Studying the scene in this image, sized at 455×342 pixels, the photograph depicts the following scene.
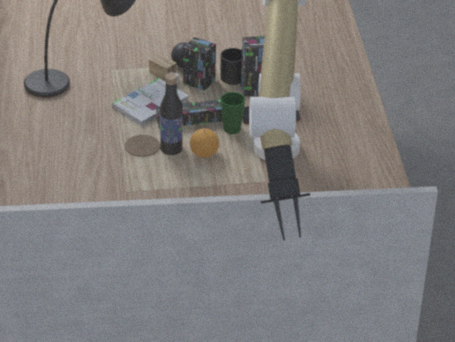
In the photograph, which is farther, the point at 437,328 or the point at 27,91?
the point at 437,328

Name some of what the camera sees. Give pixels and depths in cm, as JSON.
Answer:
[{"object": "coaster", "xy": [142, 145], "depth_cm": 359.1}, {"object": "bottle", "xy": [171, 118], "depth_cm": 349.4}]

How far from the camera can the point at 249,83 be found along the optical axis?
376.8cm

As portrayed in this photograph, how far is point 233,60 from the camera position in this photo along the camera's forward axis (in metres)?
3.872

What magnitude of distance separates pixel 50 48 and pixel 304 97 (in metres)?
0.777

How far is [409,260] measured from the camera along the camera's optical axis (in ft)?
11.028

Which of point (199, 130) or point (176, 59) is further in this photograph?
point (176, 59)

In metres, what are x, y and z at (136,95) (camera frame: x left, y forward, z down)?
(0.253, 3.758, -0.212)

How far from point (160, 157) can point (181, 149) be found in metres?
0.063

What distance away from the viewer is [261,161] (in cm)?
355.4

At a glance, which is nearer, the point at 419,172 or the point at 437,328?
the point at 437,328

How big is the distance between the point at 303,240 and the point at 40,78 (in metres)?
0.987

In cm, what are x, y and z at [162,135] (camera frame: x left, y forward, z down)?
(17.1, 353.9, -9.5)

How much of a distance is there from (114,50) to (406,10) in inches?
80.62

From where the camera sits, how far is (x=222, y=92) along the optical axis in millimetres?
3803

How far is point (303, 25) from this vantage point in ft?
13.460

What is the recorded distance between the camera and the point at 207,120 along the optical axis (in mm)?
3678

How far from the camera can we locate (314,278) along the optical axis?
336.9 centimetres
